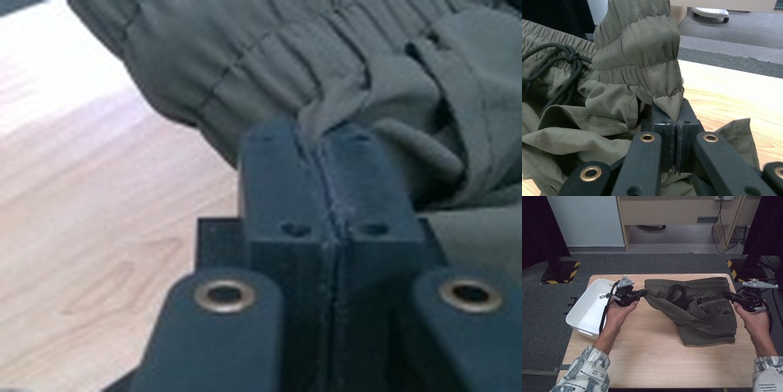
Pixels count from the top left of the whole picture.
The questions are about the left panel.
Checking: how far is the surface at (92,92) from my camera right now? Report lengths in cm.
Approx. 38.2 centimetres.
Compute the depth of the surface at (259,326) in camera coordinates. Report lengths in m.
Approx. 0.069 metres.
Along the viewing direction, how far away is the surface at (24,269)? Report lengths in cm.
Approx. 30.6 centimetres.
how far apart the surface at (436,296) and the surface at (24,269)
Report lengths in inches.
Approx. 10.3 inches.
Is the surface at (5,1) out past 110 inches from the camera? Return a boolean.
False
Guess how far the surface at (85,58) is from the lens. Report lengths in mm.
Approx. 399 millimetres.
